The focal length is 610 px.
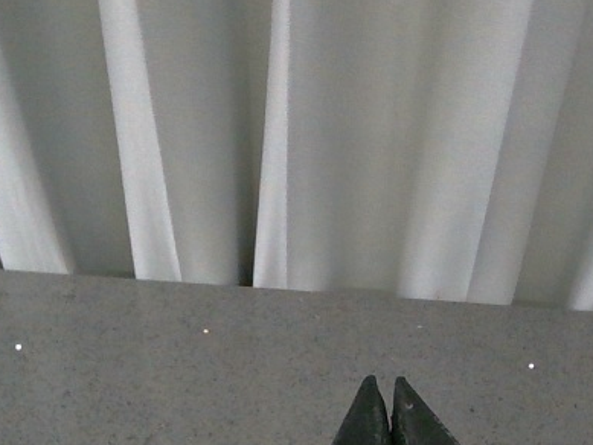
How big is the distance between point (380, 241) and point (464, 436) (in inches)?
9.83

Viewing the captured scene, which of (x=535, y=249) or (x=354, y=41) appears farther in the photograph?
(x=535, y=249)

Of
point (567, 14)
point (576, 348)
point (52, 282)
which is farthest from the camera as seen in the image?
point (52, 282)

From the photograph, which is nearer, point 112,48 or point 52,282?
point 112,48

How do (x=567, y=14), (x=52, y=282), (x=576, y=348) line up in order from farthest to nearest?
(x=52, y=282) > (x=576, y=348) > (x=567, y=14)

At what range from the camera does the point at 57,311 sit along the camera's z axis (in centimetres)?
60.0

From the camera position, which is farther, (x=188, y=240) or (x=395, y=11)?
(x=188, y=240)

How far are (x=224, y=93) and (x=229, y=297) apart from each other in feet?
0.673

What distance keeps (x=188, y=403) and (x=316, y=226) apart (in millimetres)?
215

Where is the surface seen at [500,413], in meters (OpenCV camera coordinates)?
(0.170, 0.159, 0.487)

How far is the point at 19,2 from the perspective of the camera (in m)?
0.537

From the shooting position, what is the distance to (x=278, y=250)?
619 mm

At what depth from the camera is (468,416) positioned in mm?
484

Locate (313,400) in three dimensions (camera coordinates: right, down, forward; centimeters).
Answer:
(1.4, 14.8, 49.6)

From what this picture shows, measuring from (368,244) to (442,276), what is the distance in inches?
3.45

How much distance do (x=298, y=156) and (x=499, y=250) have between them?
22.3cm

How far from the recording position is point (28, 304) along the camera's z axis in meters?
0.609

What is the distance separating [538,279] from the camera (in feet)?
2.121

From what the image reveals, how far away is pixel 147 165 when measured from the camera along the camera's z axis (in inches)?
22.40

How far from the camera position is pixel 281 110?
0.530 m

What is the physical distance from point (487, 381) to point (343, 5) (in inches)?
13.51

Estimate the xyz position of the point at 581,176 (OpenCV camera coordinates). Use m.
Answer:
(0.280, -0.045, 0.590)

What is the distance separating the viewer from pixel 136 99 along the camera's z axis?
1.756 feet
